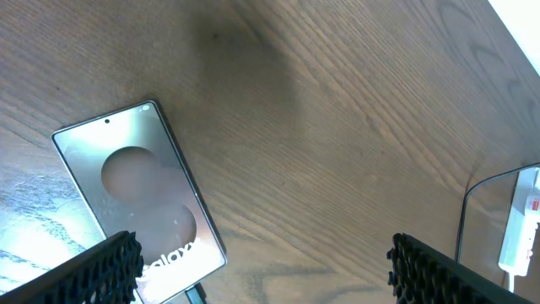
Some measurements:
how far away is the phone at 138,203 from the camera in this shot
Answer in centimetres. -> 23.1
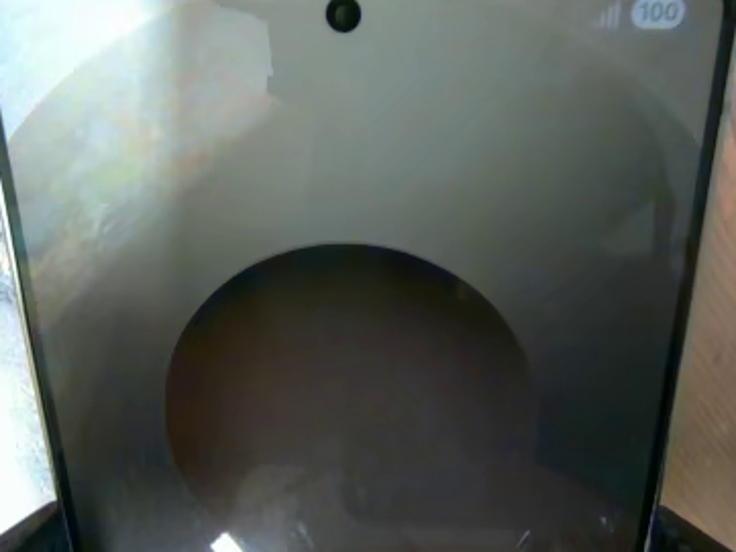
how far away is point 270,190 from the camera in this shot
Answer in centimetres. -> 7.6
